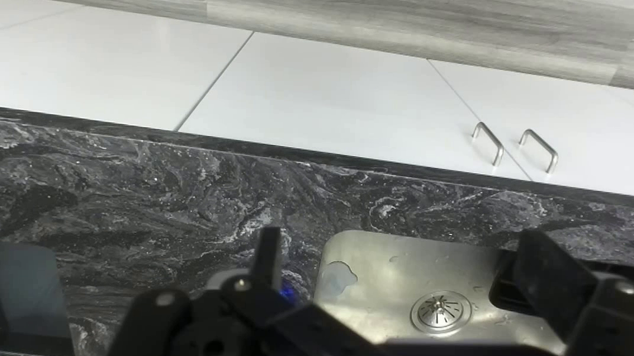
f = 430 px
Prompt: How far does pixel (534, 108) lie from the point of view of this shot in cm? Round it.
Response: 89 centimeters

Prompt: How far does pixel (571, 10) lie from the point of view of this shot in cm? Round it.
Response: 122 centimeters

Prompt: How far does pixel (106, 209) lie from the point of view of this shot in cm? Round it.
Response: 56 centimeters

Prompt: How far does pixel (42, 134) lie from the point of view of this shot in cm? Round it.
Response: 51 centimeters

